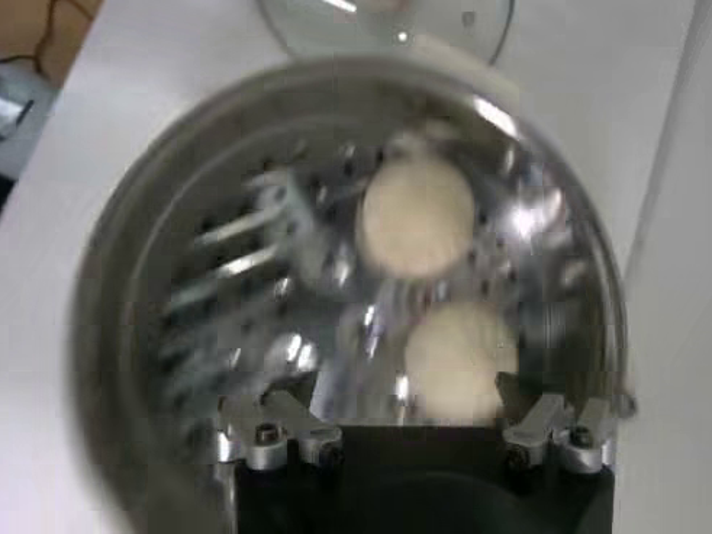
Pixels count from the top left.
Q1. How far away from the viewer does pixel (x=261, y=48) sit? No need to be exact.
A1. 47 cm

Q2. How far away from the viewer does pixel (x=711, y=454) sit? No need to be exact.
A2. 51 cm

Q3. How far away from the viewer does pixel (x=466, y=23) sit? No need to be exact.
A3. 50 cm

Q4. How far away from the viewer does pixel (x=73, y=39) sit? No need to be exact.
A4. 101 cm

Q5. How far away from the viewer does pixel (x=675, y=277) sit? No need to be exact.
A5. 51 cm

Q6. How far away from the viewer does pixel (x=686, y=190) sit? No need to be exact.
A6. 52 cm

